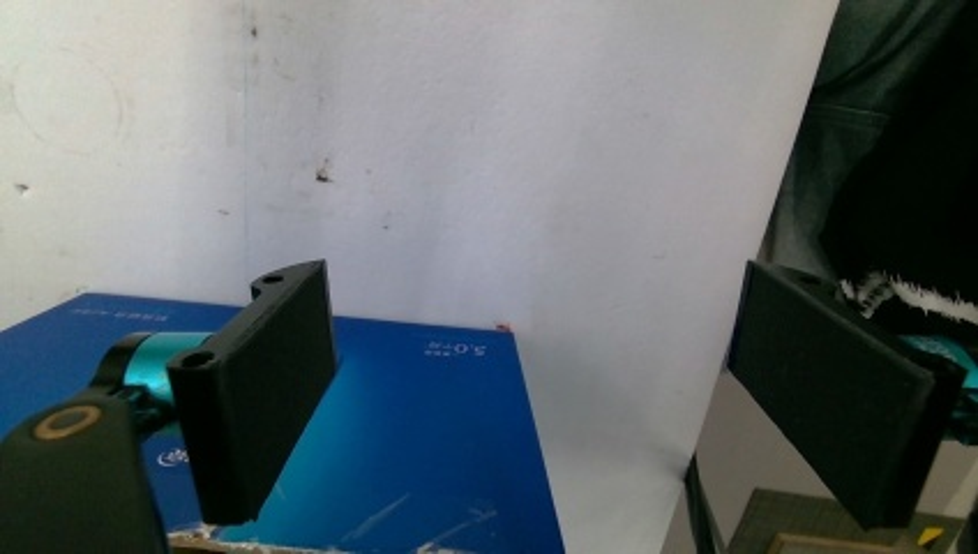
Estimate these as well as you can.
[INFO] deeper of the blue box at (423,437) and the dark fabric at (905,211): dark fabric
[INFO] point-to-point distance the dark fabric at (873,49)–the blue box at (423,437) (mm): 442
